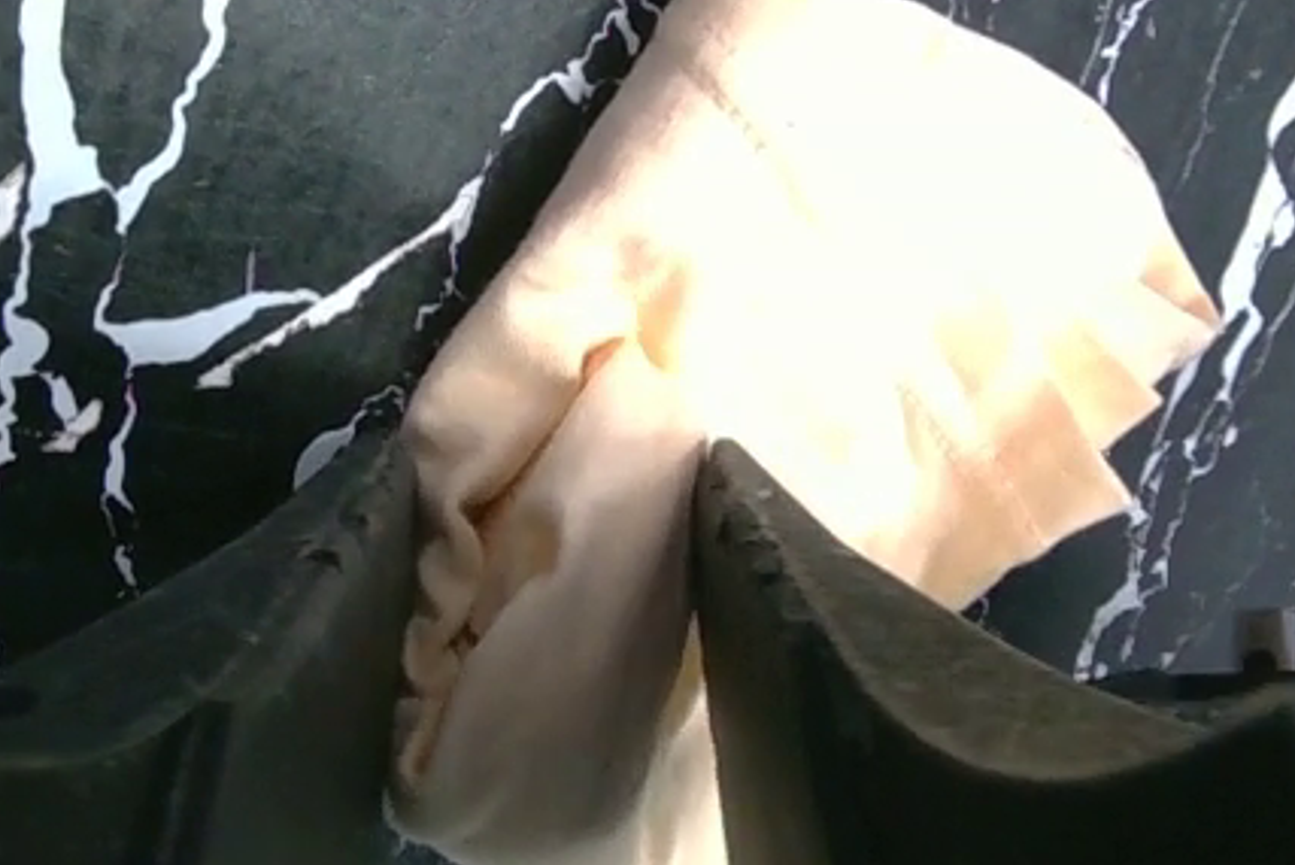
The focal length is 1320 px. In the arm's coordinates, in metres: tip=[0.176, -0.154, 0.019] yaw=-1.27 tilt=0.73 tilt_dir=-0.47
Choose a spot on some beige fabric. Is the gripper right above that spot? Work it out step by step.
Beige fabric: at (850, 271)
Going straight down, the gripper lands at: (543, 463)
Gap right in the image ≈ 0.039 m
Gap up in the image ≈ 0.018 m
Image right, in the arm's axes = (cos(yaw), sin(yaw)) = (cos(-1.27), sin(-1.27)) = (0.296, -0.955)
Image up, in the arm's axes = (-sin(yaw), cos(yaw)) = (0.955, 0.296)
Move = gap right * image right + gap up * image up = 0.039 * (0.296, -0.955) + 0.018 * (0.955, 0.296) = (0.029, -0.032) m
Target = tip + move = (0.176, -0.154) + (0.029, -0.032) = (0.205, -0.186) m
Length of the move = sqrt(0.029^2 + (-0.032)^2) = 0.043 m
Lined up (within 0.02 m)? 0.043 >= 0.02, so no
